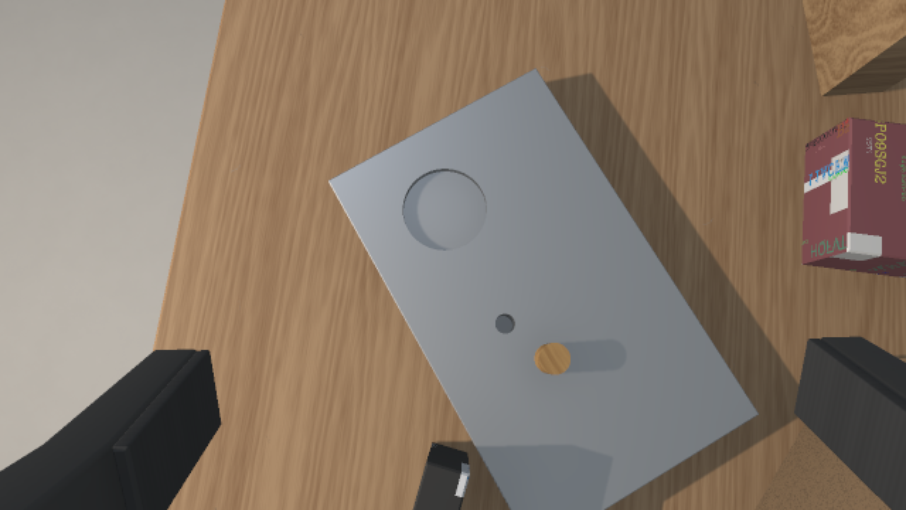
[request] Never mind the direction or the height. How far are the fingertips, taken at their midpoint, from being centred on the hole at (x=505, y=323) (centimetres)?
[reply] 2.3cm
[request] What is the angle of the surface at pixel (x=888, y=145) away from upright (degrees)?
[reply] 90°
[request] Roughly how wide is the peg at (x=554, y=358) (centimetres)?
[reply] 1.3cm
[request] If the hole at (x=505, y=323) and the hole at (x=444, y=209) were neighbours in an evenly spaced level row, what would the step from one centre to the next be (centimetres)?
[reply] 5.9cm
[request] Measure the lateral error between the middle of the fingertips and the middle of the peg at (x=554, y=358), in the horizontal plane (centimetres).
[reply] 3.1cm
